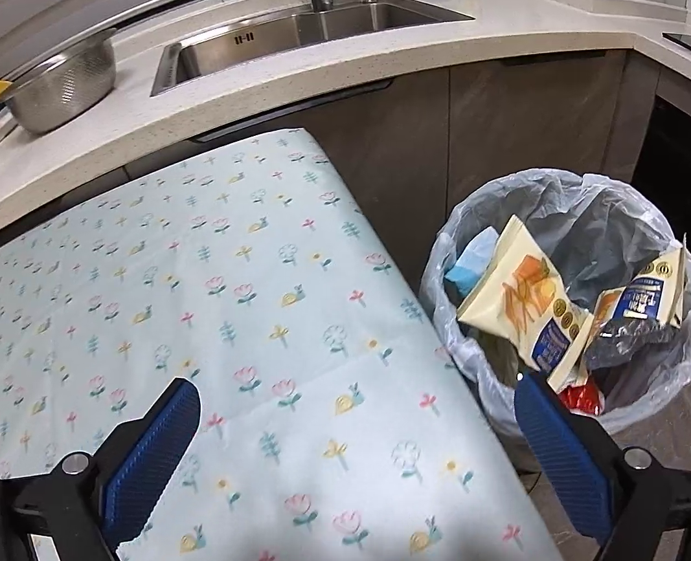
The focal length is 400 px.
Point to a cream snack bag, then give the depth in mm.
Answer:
(521, 296), 301 mm

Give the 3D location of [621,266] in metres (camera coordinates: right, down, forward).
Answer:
(0.289, -0.012, 0.347)

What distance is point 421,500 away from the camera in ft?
0.640

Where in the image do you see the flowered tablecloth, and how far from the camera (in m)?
[158, 308], 0.316 m

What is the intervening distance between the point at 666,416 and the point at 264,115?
3.917 feet

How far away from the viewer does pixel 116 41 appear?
74.6cm

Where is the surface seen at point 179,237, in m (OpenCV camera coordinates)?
(-0.167, -0.042, 0.375)

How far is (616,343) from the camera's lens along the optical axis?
0.908ft

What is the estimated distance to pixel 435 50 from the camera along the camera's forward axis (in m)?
0.500

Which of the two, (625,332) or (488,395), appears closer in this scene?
(488,395)

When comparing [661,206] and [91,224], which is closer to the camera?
[91,224]

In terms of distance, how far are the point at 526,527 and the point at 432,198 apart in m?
0.630

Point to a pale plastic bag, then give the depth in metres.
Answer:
[670, 373], 0.221 metres

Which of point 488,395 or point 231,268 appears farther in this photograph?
point 231,268

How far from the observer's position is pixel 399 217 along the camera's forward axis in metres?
0.732

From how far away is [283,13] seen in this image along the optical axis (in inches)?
31.73

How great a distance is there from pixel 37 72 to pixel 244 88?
1.793 feet

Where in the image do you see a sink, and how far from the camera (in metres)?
(301, 30), 0.831 metres

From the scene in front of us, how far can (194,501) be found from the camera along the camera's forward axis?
0.208 m

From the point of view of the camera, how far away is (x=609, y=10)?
2.099ft

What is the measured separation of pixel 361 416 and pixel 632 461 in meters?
0.184

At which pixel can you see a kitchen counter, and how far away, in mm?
[515, 30], 529 mm
